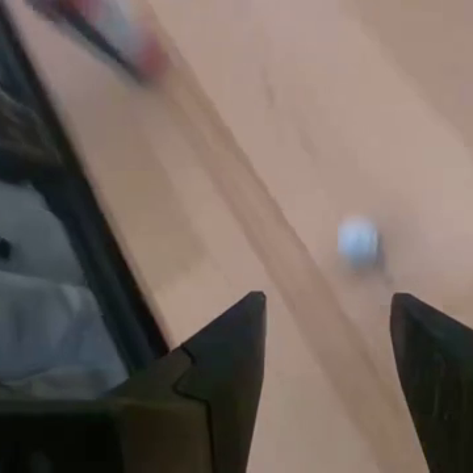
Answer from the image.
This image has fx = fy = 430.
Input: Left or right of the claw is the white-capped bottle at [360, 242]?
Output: right
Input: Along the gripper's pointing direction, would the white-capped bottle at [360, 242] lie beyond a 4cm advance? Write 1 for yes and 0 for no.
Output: 1
